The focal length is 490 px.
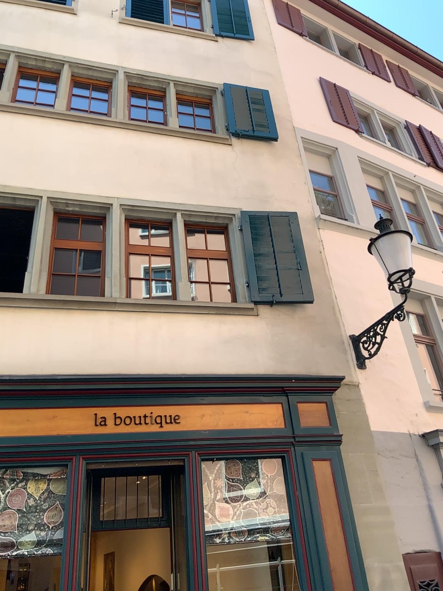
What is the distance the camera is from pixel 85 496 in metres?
4.29

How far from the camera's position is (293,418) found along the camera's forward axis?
497 cm

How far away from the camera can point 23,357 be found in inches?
186

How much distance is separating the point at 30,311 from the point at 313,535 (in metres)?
3.44

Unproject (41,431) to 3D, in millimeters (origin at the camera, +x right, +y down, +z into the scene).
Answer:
(-1618, 1231, 4418)

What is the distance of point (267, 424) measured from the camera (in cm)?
494

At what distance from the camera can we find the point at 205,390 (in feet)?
16.3

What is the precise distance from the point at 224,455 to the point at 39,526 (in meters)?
1.71

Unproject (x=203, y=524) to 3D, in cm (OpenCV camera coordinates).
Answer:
(-17, 203, 436)

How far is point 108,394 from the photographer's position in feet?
15.5

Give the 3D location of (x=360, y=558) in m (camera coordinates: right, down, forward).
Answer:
(1.23, 2.36, 4.41)

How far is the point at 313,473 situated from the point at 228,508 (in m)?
0.87

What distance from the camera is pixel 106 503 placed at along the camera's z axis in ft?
14.5

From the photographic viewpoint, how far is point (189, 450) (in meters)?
4.62

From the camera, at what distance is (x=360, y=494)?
4.81 meters
